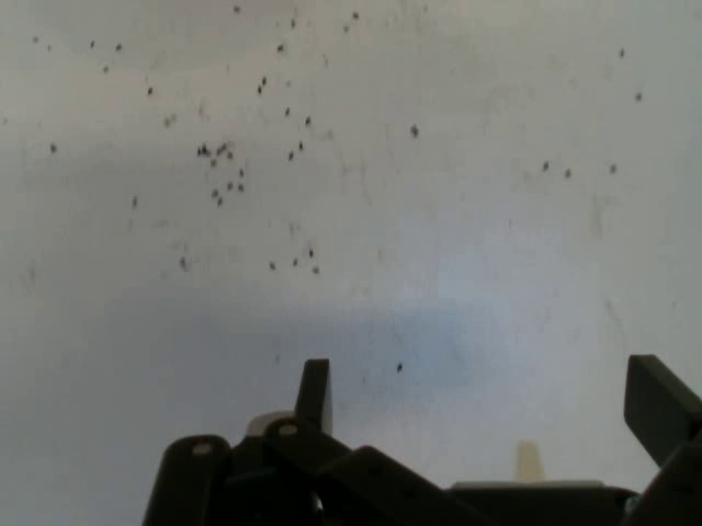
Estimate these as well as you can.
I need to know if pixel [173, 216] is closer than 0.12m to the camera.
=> no
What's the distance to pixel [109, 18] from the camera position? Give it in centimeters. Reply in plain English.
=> The camera is separated from pixel [109, 18] by 33.3cm.
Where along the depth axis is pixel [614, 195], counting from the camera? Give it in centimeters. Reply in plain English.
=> In this image, the depth of pixel [614, 195] is roughly 29.0cm.
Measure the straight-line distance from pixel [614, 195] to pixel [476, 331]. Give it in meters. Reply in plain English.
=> The distance separating pixel [614, 195] and pixel [476, 331] is roughly 0.087m.
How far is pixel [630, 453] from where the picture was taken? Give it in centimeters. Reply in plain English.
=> Pixel [630, 453] lies at roughly 25.5cm from the camera.
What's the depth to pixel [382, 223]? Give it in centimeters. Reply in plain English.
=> The distance from the camera to pixel [382, 223] is 28.7cm.
